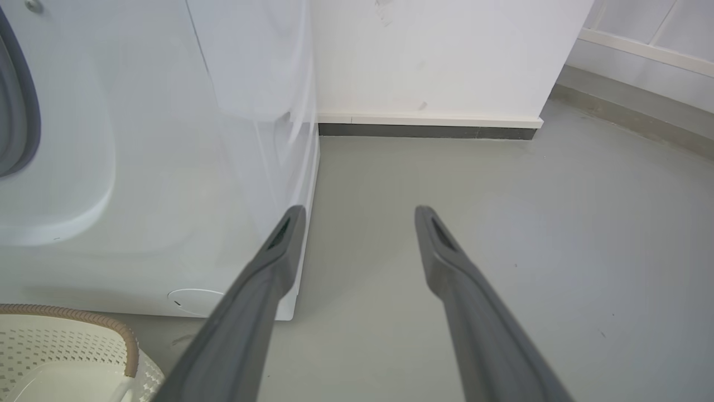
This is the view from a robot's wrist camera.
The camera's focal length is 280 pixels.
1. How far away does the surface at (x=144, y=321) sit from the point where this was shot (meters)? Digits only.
0.468
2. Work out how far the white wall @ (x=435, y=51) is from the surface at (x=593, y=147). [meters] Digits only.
0.628
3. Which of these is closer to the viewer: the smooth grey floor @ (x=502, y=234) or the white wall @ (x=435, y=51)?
smooth grey floor
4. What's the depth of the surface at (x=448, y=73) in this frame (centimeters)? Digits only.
75.8
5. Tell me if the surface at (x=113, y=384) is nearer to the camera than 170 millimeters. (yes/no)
No
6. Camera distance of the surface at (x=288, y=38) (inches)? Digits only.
16.2
